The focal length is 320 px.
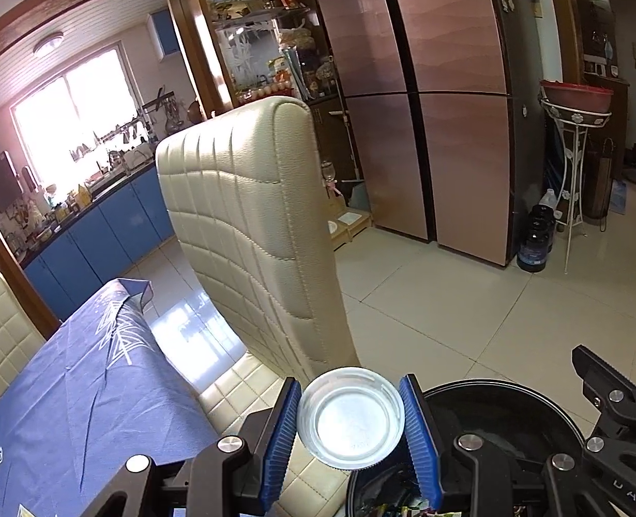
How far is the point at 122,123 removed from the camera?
2.707 m

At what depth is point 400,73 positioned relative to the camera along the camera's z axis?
115.0cm

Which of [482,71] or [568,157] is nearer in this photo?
[482,71]

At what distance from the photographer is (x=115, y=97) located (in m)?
2.566

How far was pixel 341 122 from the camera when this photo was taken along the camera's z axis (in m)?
1.848

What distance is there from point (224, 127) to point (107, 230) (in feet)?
9.752

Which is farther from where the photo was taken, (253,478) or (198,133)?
(198,133)

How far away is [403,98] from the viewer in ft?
4.003

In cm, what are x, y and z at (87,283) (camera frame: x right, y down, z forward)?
(-226.5, 14.5, 250.1)

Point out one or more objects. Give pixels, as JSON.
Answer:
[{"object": "cream chair", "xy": [252, 252]}, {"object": "clear plastic lid", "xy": [351, 418]}, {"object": "blue tablecloth", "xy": [66, 407]}]

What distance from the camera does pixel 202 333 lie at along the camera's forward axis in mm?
1650

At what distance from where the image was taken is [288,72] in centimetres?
163.5

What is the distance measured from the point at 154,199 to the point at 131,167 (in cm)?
57.9

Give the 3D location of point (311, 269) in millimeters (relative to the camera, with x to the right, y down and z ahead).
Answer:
(-5, 9, 269)

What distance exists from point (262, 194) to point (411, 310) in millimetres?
1161

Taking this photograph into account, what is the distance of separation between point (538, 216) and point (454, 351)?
0.806m

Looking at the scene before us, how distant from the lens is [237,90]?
1743 millimetres

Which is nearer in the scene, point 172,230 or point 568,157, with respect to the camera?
point 568,157
